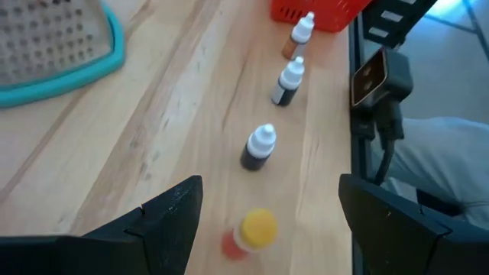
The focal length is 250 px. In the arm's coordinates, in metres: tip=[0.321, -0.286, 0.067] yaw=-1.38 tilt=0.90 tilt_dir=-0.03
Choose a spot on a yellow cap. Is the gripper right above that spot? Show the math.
Yellow cap: pixel (252, 232)
Spot straight below the gripper: (234, 218)
Offset right in the image ≈ 0.002 m
Offset up in the image ≈ -0.016 m
Image right, in the arm's axes = (cos(yaw), sin(yaw)) = (cos(-1.38), sin(-1.38)) = (0.190, -0.982)
Image up, in the arm's axes = (-sin(yaw), cos(yaw)) = (0.982, 0.190)
Move = offset right × image right + offset up × image up = 0.002 × (0.190, -0.982) + (-0.016) × (0.982, 0.190) = (-0.015, -0.005) m
New position = tip + move = (0.321, -0.286) + (-0.015, -0.005) = (0.306, -0.291) m
Length of the move = √((-0.015)² + (-0.005)²) = 0.016 m
Lined up (within 0.02 m)? 0.016 < 0.02, so yes
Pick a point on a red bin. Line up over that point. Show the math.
Red bin: pixel (321, 11)
Spot straight below the gripper: (234, 218)
Offset right in the image ≈ 0.086 m
Offset up in the image ≈ 0.217 m
Image right, in the arm's axes = (cos(yaw), sin(yaw)) = (cos(-1.38), sin(-1.38)) = (0.190, -0.982)
Image up, in the arm's axes = (-sin(yaw), cos(yaw)) = (0.982, 0.190)
Move = offset right × image right + offset up × image up = 0.086 × (0.190, -0.982) + 0.217 × (0.982, 0.190) = (0.229, -0.043) m
New position = tip + move = (0.321, -0.286) + (0.229, -0.043) = (0.550, -0.329) m
Length of the move = √(0.229² + (-0.043)²) = 0.233 m
Lined up to begin with (within 0.02 m)? 0.233 ≥ 0.02, so no
